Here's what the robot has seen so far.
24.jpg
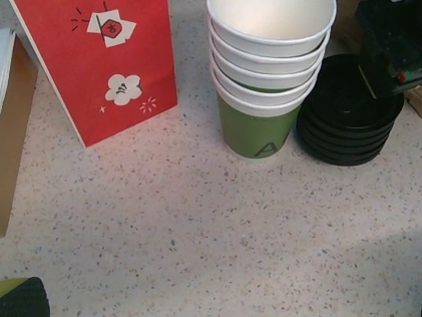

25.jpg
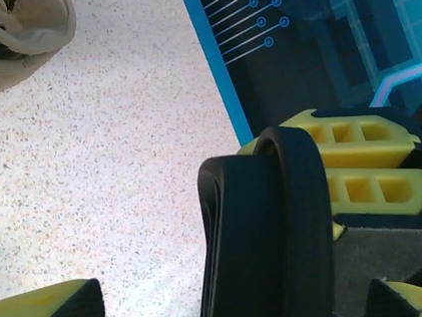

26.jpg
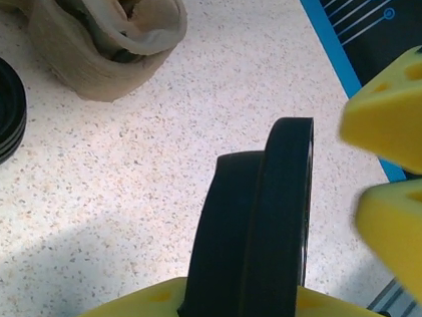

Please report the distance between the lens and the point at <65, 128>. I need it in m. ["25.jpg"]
0.428m

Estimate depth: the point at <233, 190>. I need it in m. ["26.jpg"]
0.078m

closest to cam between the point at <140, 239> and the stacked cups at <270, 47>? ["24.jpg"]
the stacked cups at <270, 47>

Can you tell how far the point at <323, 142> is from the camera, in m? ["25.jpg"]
0.139m

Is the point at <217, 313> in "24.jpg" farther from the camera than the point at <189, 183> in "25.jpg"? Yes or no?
no

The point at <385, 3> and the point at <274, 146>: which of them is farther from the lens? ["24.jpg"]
the point at <274, 146>

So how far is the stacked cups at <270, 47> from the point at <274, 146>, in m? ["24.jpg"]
0.136m

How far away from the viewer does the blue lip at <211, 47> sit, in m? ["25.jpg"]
0.709m

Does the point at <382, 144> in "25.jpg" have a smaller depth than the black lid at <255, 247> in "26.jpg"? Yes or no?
no

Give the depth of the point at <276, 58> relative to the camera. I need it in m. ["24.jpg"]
0.253m

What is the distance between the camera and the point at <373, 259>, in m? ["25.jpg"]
0.113m

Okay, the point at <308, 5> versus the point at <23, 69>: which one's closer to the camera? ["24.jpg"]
the point at <308, 5>

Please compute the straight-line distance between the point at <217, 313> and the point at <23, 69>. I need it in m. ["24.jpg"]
0.318m

